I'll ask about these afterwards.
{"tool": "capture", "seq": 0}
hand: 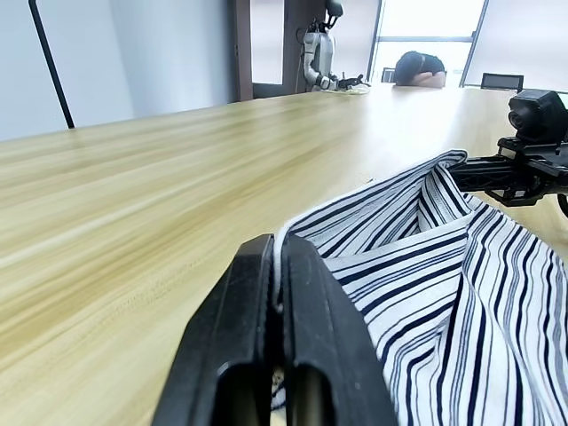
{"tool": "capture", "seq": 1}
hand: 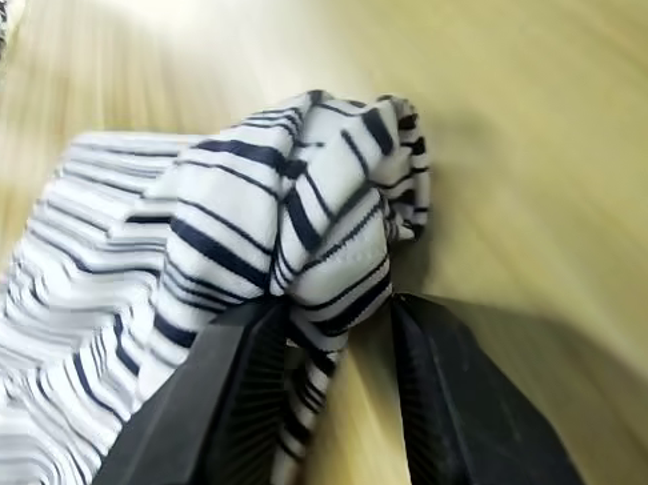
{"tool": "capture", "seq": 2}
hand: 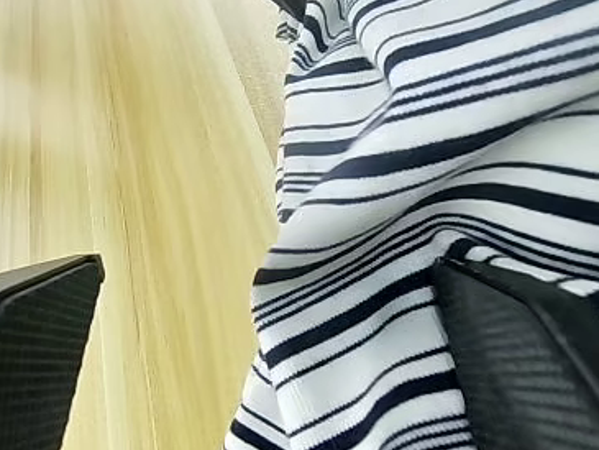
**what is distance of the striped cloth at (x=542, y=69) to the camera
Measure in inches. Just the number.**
4

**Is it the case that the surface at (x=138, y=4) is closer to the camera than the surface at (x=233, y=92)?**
No.

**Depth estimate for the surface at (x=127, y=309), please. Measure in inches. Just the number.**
10

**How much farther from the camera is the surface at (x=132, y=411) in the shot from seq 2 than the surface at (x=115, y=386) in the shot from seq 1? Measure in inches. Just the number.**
4

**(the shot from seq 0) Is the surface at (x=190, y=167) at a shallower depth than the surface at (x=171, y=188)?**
No.

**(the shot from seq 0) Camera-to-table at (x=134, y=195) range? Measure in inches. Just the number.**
15

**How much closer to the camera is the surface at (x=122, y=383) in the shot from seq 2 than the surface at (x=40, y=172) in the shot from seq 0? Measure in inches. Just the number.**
8

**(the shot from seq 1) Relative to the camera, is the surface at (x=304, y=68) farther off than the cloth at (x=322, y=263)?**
Yes.

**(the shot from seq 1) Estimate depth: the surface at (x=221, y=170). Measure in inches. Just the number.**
4

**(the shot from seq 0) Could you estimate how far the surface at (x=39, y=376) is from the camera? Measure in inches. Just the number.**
7

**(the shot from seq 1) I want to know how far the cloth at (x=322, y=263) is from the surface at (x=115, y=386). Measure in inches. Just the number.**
4

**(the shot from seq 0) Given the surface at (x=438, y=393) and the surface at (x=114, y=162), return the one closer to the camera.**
surface at (x=438, y=393)

